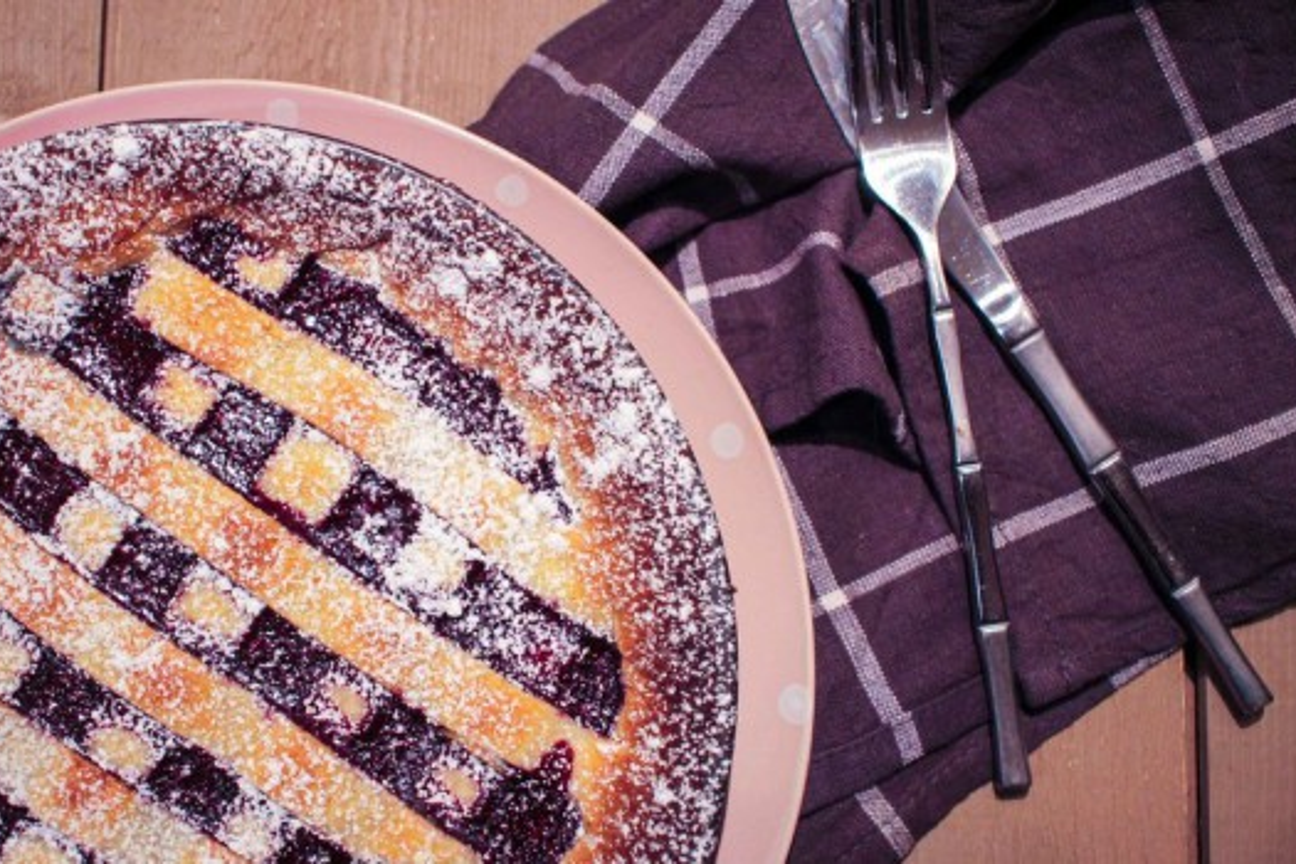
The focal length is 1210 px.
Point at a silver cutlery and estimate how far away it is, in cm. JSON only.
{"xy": [1094, 452], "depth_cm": 29.2}
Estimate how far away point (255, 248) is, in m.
0.276
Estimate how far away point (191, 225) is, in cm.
27.7
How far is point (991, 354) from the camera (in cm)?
29.9
